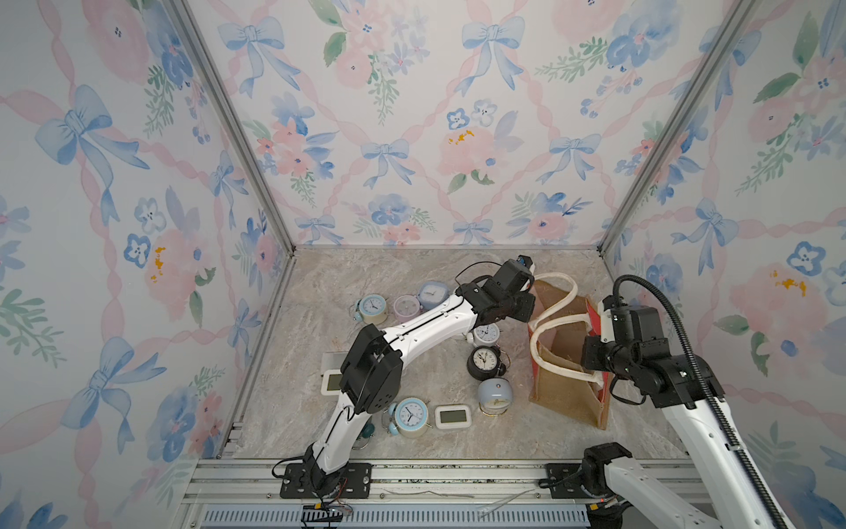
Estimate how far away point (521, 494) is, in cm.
74.8
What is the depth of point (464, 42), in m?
0.78
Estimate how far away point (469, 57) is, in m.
0.80
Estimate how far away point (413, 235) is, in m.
1.24
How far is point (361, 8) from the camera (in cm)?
73.0
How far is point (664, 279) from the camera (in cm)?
96.6
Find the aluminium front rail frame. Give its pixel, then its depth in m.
(409, 484), 0.764 m
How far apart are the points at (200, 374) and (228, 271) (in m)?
0.27
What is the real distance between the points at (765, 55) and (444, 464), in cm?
115.2
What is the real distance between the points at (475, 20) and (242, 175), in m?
0.75
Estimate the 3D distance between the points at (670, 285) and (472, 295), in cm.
67.7
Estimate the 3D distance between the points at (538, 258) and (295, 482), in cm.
100.2
